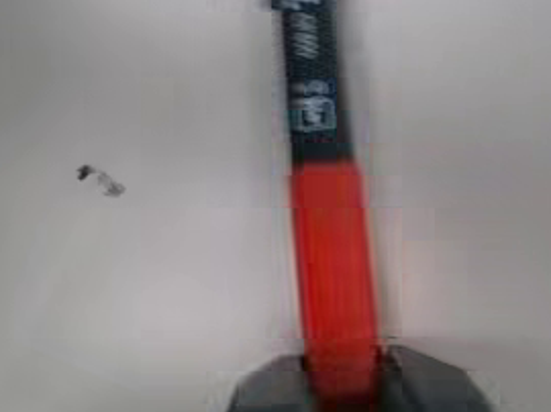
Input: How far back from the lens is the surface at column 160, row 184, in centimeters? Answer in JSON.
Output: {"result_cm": 11.5}
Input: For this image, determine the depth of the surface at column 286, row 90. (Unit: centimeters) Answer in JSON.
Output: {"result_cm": 11.4}
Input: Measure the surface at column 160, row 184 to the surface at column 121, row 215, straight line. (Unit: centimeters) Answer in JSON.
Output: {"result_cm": 0.7}
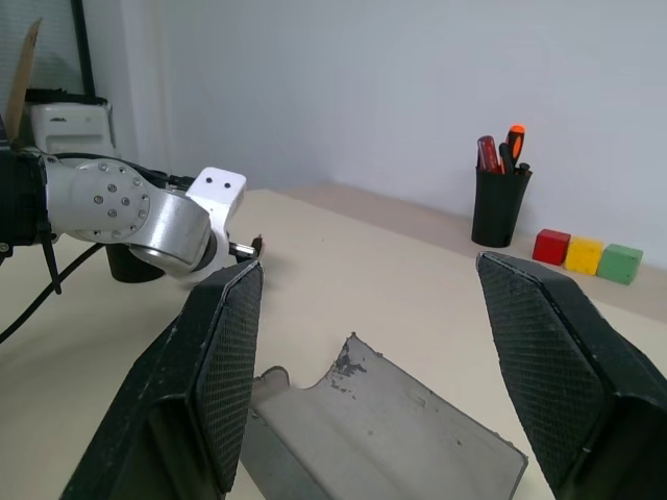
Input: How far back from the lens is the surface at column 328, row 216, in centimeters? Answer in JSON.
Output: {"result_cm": 73.3}
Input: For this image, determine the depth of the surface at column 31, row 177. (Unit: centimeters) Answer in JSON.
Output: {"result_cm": 25.3}
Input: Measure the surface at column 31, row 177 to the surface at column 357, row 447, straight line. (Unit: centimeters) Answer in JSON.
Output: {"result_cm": 26.4}
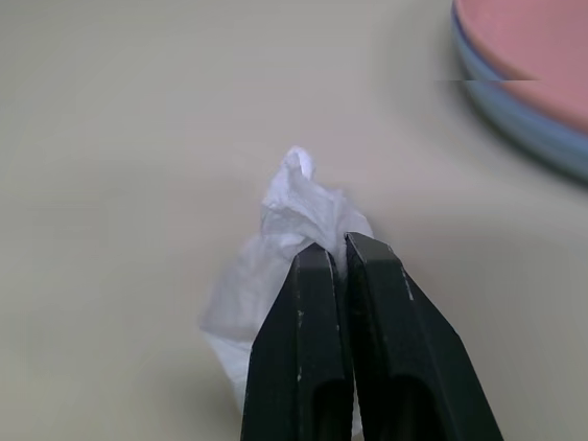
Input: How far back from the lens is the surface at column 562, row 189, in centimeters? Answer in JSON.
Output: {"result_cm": 14.0}
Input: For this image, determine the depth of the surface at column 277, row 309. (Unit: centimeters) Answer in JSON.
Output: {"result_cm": 7.0}
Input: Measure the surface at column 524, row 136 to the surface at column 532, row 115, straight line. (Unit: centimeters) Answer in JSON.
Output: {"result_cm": 1.1}
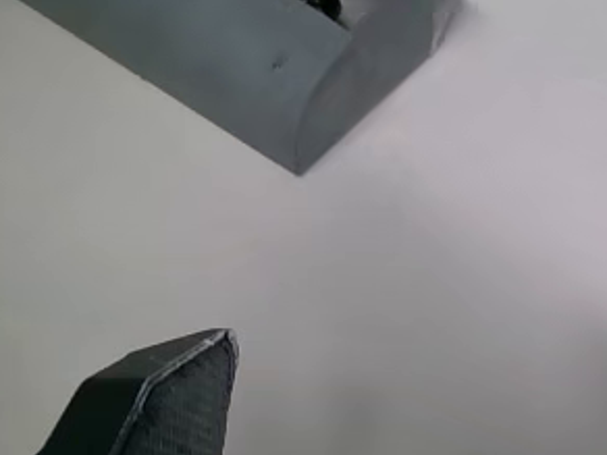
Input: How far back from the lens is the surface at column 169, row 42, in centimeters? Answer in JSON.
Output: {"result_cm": 19.0}
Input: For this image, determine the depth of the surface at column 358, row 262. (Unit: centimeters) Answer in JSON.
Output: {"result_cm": 17.6}
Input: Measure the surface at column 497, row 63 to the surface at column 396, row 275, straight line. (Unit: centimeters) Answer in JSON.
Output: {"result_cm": 7.4}
